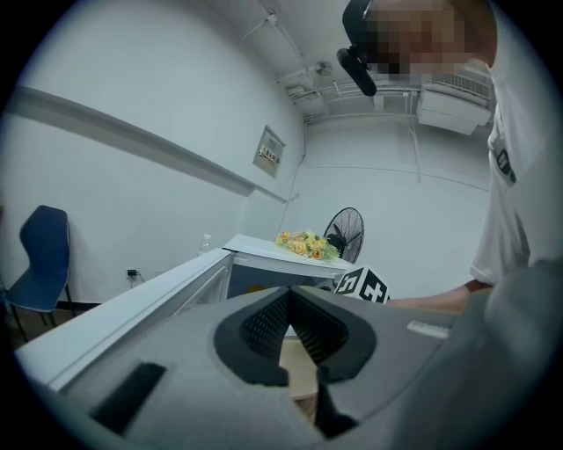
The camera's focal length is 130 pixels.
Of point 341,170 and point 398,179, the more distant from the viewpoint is point 341,170.
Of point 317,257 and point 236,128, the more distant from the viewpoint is point 236,128.
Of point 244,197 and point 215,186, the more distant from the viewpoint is point 244,197.
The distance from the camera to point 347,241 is four feet.
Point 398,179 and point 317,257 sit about six feet from each other.
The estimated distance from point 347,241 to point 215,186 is five feet.
